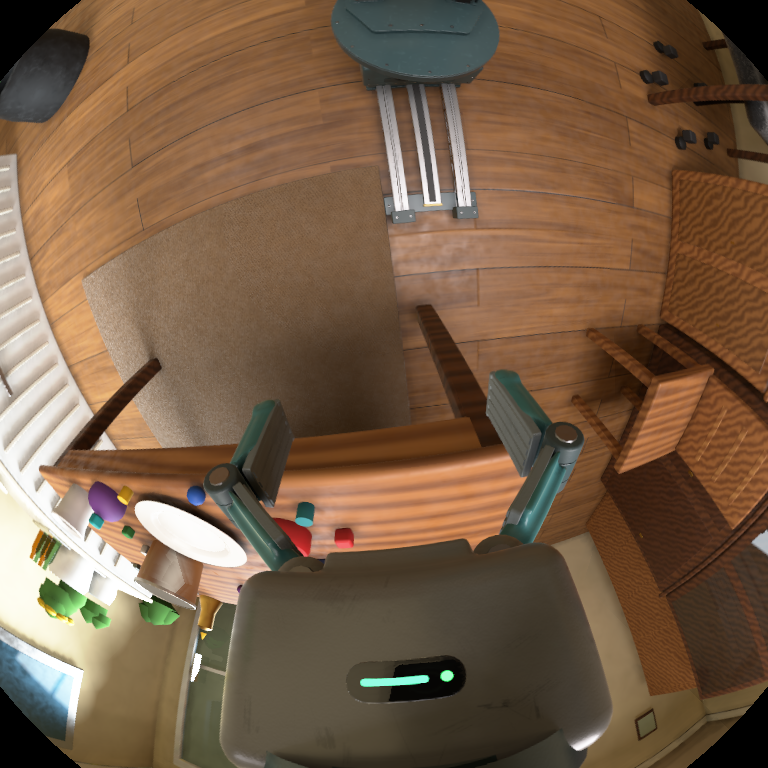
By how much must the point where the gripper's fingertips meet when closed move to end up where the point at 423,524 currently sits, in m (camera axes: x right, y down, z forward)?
(0.063, 0.219, 0.305)

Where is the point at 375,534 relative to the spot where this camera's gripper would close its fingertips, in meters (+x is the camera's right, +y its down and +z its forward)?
(-0.016, 0.244, 0.317)

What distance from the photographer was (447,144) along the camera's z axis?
2.290ft

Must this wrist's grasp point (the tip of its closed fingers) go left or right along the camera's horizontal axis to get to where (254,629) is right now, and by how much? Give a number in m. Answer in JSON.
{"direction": "left", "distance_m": 0.025}

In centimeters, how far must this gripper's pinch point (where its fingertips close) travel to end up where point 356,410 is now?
109.2

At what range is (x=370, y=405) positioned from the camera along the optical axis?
1.206 metres

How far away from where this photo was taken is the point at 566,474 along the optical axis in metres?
0.088

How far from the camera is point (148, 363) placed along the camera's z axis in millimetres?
989

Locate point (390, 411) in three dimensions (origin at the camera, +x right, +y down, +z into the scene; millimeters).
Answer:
(27, 115, 1227)

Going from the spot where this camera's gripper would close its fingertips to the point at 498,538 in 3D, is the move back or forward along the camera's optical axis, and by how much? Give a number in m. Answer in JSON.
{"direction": "back", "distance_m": 0.074}

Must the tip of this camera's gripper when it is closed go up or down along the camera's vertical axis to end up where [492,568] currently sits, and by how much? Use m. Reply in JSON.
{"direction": "down", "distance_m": 0.025}

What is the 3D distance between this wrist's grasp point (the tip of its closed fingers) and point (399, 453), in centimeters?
31.2

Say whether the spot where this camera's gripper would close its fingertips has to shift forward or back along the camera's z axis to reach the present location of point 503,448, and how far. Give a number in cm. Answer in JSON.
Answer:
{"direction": "forward", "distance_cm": 23.4}

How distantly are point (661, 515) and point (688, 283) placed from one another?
1.238m

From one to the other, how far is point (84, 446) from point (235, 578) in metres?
0.657

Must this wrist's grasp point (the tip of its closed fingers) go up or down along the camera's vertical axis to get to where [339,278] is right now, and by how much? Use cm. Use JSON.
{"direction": "up", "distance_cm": 35.8}

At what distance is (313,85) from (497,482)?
45.58 inches

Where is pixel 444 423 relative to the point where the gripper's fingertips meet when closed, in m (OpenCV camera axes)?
(0.098, 0.055, 0.339)

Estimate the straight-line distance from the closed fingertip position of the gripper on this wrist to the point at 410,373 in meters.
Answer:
1.019

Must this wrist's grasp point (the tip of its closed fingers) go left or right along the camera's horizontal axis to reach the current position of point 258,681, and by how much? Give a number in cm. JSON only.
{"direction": "left", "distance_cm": 2.3}
